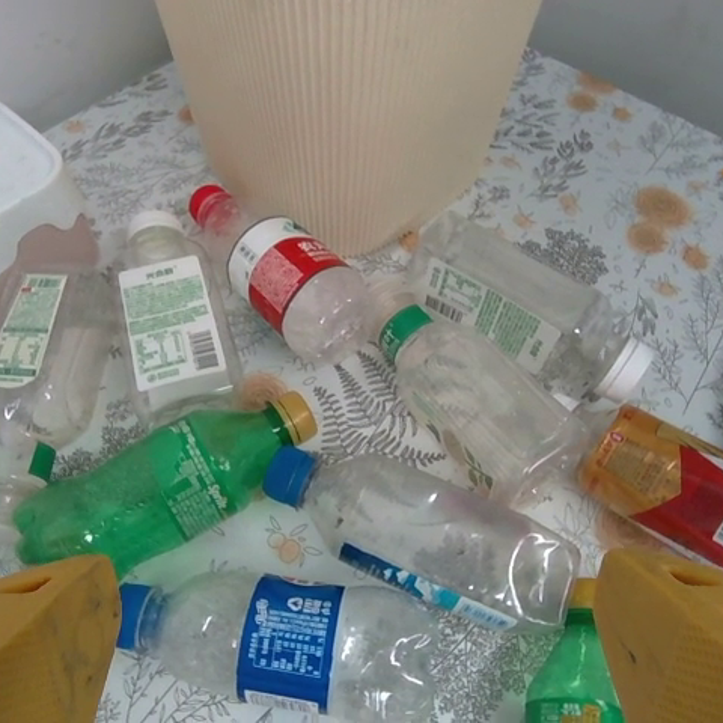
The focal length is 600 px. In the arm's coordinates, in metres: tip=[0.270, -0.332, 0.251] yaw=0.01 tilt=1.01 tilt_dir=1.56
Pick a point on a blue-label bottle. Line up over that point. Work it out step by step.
Blue-label bottle: pixel (306, 640)
Where the gripper would land: (347, 680)
Offset right in the picture: about -0.018 m
Offset up in the picture: about 0.015 m
Picture right, in the arm's axes = (cos(yaw), sin(yaw)) = (cos(0.01), sin(0.01)) = (1.000, 0.010)
Picture up, in the arm's axes = (-sin(yaw), cos(yaw)) = (-0.010, 1.000)
Move = offset right * picture right + offset up * picture up = -0.018 * (1.000, 0.010) + 0.015 * (-0.010, 1.000) = (-0.018, 0.015) m
Target = tip + move = (0.270, -0.332) + (-0.018, 0.015) = (0.252, -0.317) m
Distance to move = sqrt((-0.018)^2 + 0.015^2) = 0.023 m
Lined up before the move (within 0.02 m)? 0.023 >= 0.02, so no
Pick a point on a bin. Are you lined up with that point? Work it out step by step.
Bin: pixel (351, 106)
Where the gripper would land: (347, 680)
Offset right in the picture: about 0.004 m
Offset up in the picture: about 0.274 m
Picture right, in the arm's axes = (cos(yaw), sin(yaw)) = (cos(0.01), sin(0.01)) = (1.000, 0.010)
Picture up, in the arm's axes = (-sin(yaw), cos(yaw)) = (-0.010, 1.000)
Move = offset right * picture right + offset up * picture up = 0.004 * (1.000, 0.010) + 0.274 * (-0.010, 1.000) = (0.001, 0.274) m
Target = tip + move = (0.270, -0.332) + (0.001, 0.274) = (0.271, -0.058) m
Distance to move = sqrt(0.001^2 + 0.274^2) = 0.274 m
Lined up (within 0.02 m)? 0.274 >= 0.02, so no
